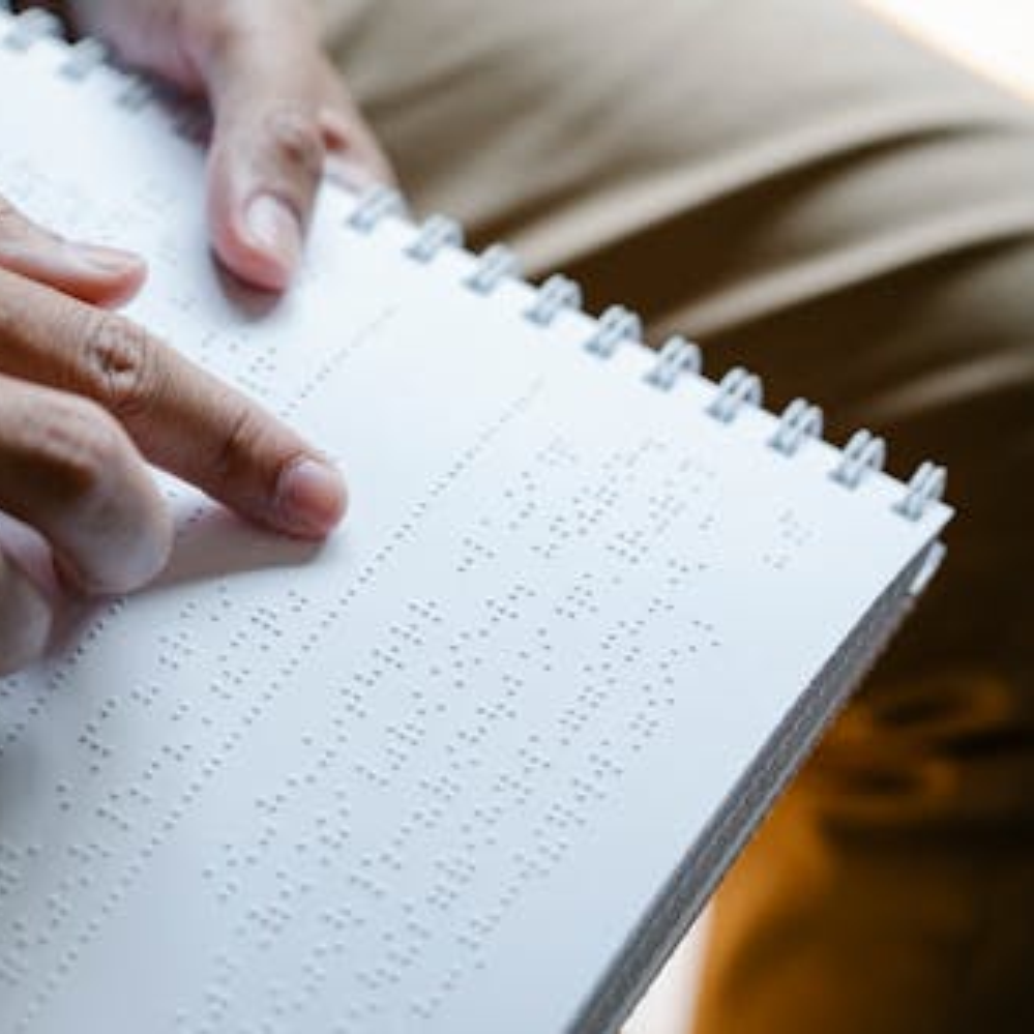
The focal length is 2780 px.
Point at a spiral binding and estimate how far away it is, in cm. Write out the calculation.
Location: (669, 355)
Opposite edges: (358, 200), (942, 498)
Span in the image = sqrt((942 - 358)^2 + (498 - 200)^2) = 656 px
Actual span ≈ 11.0 cm
Depth = focal length * actual span / span in the image = 2780 * 11.0 / 656 = 46.6 cm
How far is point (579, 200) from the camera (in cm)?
53.1
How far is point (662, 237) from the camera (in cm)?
52.3
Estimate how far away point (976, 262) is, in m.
0.513
